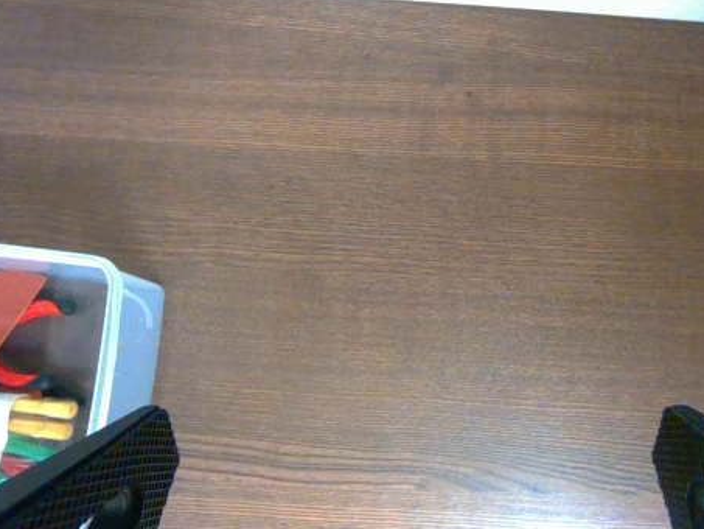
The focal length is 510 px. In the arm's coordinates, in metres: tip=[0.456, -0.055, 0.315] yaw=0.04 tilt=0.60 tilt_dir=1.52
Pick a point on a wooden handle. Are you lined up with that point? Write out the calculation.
Wooden handle: at (34, 427)
Spot straight below the gripper: (385, 356)
Error right in the picture ≈ -0.252 m
Error up in the picture ≈ -0.050 m
Picture right, in the arm's axes = (cos(yaw), sin(yaw)) = (cos(0.04), sin(0.04)) = (0.999, 0.040)
Picture up, in the arm's axes = (-sin(yaw), cos(yaw)) = (-0.040, 0.999)
Move = error right × picture right + error up × picture up = -0.252 × (0.999, 0.040) + (-0.050) × (-0.040, 0.999) = (-0.250, -0.060) m
New position = tip + move = (0.456, -0.055) + (-0.250, -0.060) = (0.206, -0.115) m
Length of the move = √((-0.250)² + (-0.060)²) = 0.257 m
Lined up (within 0.02 m)? 0.257 ≥ 0.02, so no
